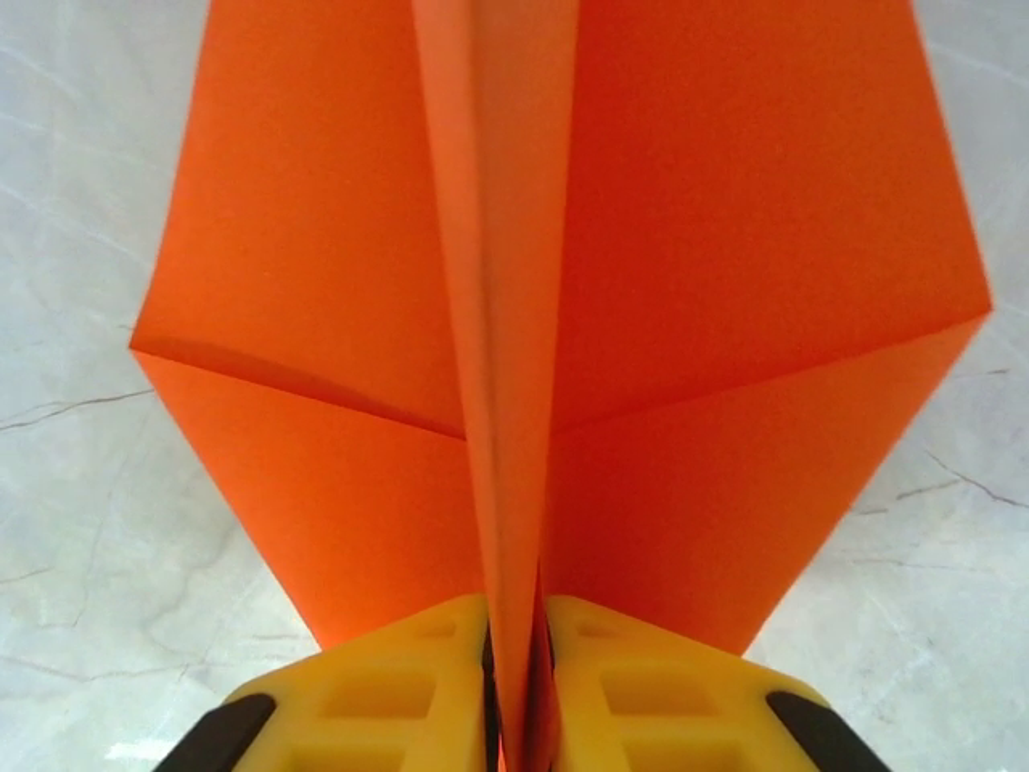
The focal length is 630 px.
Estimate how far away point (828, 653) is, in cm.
10.8
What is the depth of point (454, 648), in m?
0.072
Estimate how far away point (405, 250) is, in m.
0.091
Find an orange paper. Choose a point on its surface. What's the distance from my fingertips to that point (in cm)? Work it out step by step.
Where the fingertips would meet: pixel (517, 626), depth ≈ 9.3 cm
Orange paper: pixel (544, 298), depth ≈ 8.9 cm
Forward = object depth − fingertip depth = 8.9 − 9.3 = -0.4 cm
Right of the fingertips ≈ 0.4 cm
Down from the fingertips ≈ -4.8 cm
Distance = √(forward² + right² + down²) = √((-0.4)² + 0.4² + (-4.8)²) = 4.8 cm
